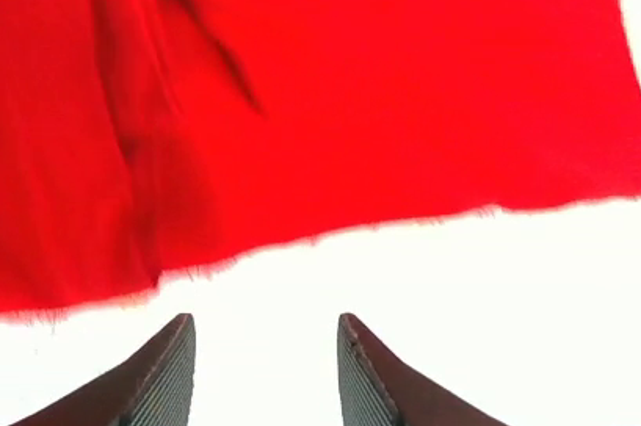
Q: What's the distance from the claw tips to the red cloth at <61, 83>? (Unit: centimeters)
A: 9.6 centimeters
